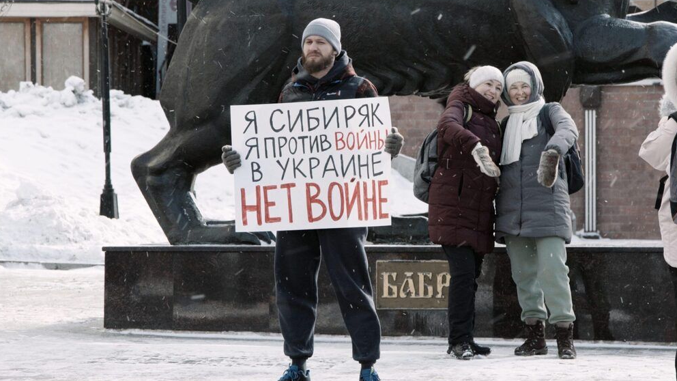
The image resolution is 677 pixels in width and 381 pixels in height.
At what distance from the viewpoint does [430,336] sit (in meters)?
14.5

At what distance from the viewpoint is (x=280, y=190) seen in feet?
36.8

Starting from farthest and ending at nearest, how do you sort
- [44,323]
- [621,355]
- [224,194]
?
1. [224,194]
2. [44,323]
3. [621,355]

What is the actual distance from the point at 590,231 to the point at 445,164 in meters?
29.2

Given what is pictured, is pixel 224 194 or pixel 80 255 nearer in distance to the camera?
pixel 80 255

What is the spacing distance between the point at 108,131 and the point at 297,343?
23.9 m

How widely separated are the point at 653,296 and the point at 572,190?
0.99 metres

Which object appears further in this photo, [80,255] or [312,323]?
[80,255]

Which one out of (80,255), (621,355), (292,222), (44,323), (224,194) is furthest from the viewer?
(224,194)

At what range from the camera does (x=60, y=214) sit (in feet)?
104

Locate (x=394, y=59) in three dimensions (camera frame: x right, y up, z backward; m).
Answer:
(0.34, 0.81, -14.95)

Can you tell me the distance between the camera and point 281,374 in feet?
38.5

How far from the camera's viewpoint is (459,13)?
14.6 m

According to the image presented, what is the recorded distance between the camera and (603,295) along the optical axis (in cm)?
1405

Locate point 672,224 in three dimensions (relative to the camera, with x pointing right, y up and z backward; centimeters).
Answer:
(134, -14, -976)

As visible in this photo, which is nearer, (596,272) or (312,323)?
(312,323)

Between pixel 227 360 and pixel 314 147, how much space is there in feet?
6.39

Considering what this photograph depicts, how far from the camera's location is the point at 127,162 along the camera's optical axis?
43573 mm

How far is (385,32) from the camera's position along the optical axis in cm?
1484

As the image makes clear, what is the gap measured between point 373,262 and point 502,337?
3.04 feet

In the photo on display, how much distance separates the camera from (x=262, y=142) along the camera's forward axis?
37.4ft

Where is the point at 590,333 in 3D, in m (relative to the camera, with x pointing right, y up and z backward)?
(1.46, -0.83, -14.07)

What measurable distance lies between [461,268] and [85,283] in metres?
11.0
